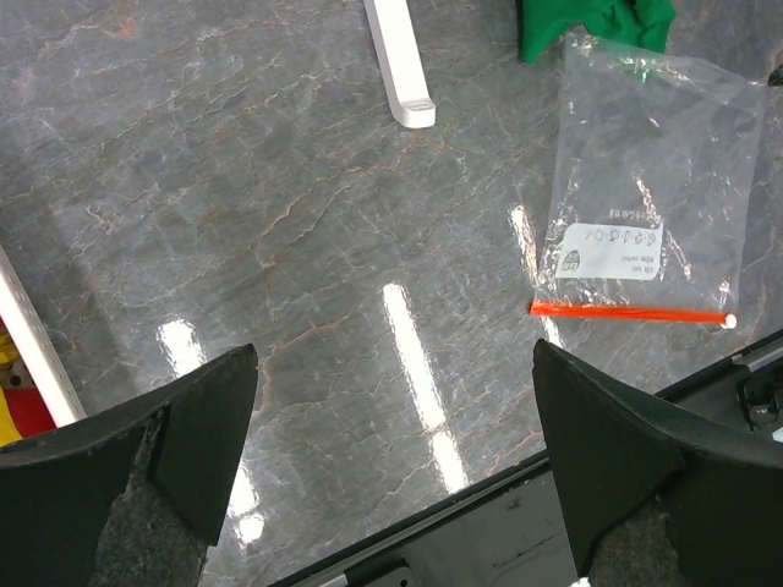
Q: Are the gripper fingertips closer than 50cm to the white basket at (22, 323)?
A: Yes
Q: Does the white label at (604, 251) lie on the left-hand or right-hand side of the gripper?
A: Right
Q: After a 10cm push forward along its pointing axis, is the end effector still shy of the white label at (604, 251)?
A: Yes
